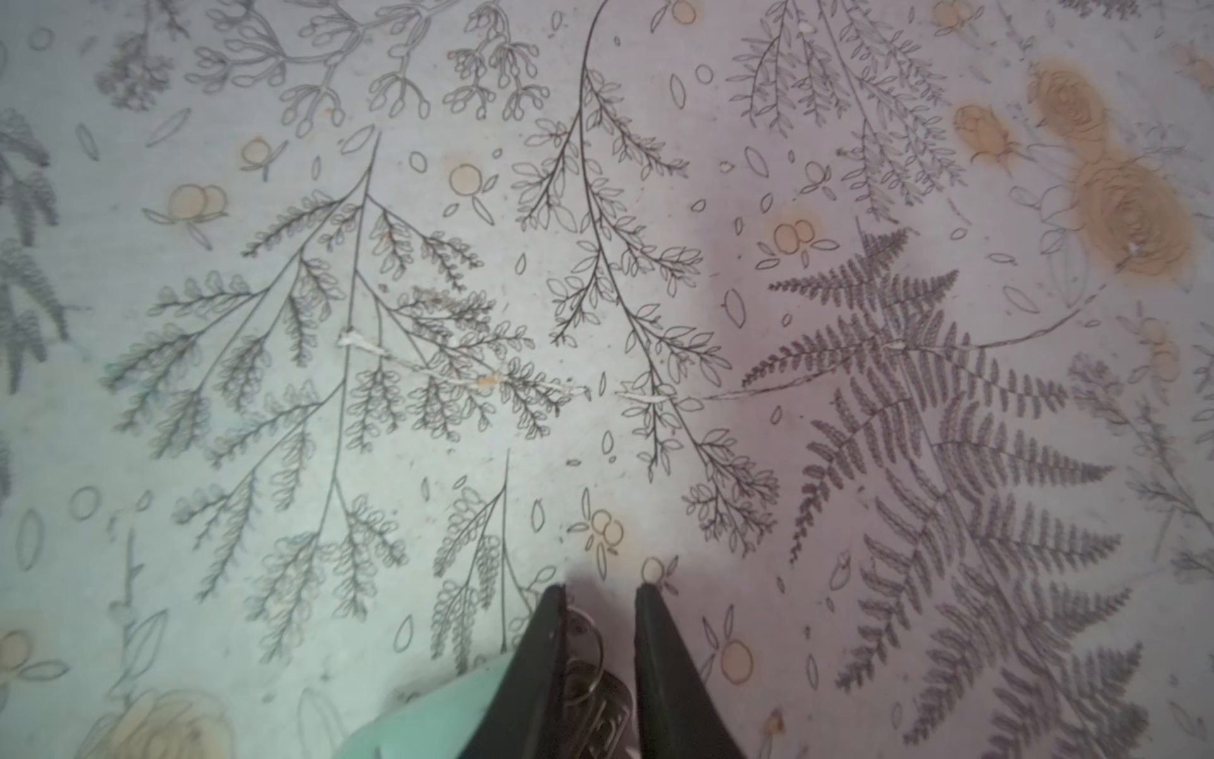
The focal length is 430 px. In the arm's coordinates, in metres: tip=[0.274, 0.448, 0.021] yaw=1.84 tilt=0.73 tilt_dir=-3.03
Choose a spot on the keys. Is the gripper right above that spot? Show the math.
Keys: at (590, 678)
Going straight down, the gripper lands at: (591, 604)
Error right in the picture ≈ 0.000 m
Error up in the picture ≈ -0.015 m
Picture right, in the arm's axes = (cos(yaw), sin(yaw)) = (cos(1.84), sin(1.84)) = (-0.266, 0.964)
Picture up, in the arm's axes = (-sin(yaw), cos(yaw)) = (-0.964, -0.266)
Move = error right × picture right + error up × picture up = 0.000 × (-0.266, 0.964) + (-0.015) × (-0.964, -0.266) = (0.014, 0.004) m
Target = tip + move = (0.274, 0.448) + (0.014, 0.004) = (0.288, 0.452) m
Length of the move = √(0.014² + 0.004²) = 0.015 m
Lined up (within 0.02 m)? 0.015 < 0.02, so yes
